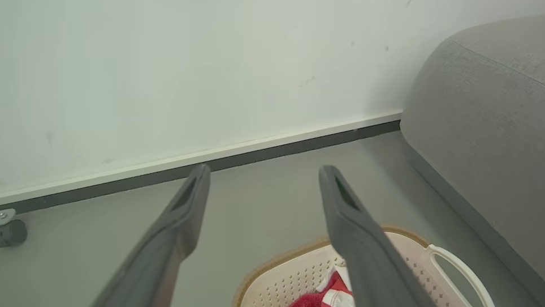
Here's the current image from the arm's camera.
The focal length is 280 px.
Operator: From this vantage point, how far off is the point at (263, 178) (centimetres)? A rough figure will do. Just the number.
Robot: 70
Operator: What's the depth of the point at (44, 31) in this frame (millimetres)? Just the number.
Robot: 443
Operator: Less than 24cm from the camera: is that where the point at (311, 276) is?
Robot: no
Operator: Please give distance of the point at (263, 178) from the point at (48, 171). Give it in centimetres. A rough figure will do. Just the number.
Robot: 50
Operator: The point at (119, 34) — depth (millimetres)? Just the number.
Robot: 481
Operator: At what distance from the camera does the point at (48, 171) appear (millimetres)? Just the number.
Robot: 586
